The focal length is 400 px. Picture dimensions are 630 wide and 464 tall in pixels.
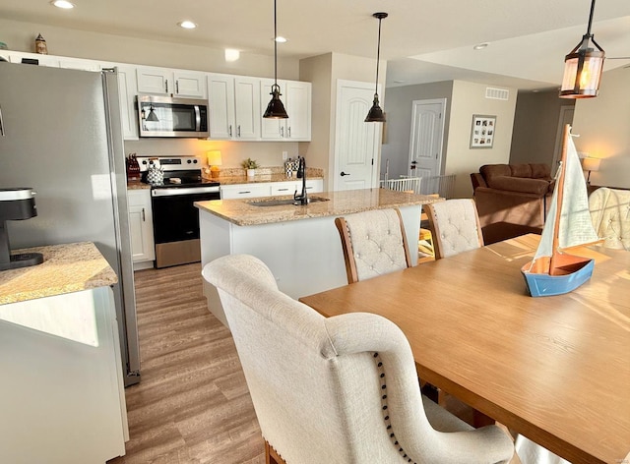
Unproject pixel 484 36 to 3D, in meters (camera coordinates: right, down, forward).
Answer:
(1.72, -1.98, 4.11)

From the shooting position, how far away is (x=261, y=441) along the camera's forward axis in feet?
6.32

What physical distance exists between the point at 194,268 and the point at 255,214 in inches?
80.7

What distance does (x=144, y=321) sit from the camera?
317 cm

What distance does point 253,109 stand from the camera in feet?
16.4

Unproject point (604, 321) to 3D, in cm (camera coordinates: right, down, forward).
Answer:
(104, 32, 145)

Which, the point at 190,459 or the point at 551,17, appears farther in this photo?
the point at 551,17

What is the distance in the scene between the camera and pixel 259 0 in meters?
3.13

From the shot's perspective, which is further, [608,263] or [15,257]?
[608,263]

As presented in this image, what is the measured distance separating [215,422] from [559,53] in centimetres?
707

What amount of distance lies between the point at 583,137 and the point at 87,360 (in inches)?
326

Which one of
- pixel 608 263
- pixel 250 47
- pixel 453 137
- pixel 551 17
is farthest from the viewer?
pixel 453 137

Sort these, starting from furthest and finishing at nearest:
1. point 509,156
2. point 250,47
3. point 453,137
point 509,156, point 453,137, point 250,47

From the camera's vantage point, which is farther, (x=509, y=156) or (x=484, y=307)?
(x=509, y=156)

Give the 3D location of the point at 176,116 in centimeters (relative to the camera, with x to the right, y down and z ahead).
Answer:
(-152, -127, 446)

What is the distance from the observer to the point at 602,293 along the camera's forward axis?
1.73 metres

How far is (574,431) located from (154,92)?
4.58 m

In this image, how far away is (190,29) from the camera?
13.2 feet

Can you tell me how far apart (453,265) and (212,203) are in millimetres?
1928

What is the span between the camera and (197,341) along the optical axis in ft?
9.43

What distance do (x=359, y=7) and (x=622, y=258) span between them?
8.52ft

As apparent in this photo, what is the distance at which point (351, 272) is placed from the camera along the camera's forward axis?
1965mm

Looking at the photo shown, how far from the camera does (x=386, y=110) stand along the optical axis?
8.95 metres
